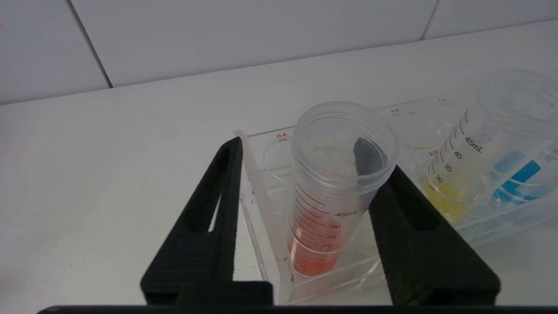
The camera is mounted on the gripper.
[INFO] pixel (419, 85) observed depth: 0.320 m
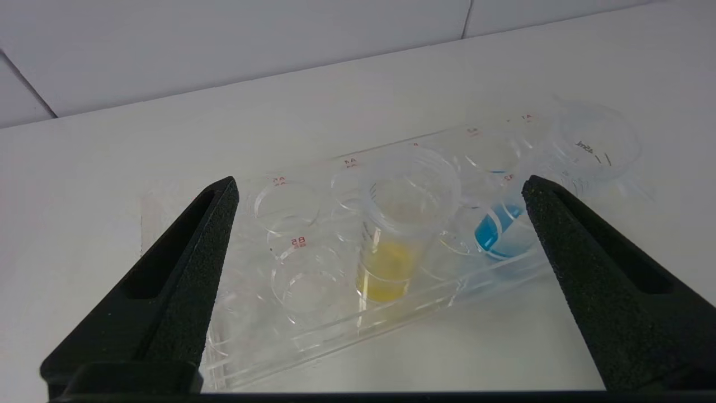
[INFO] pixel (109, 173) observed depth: 0.273 m
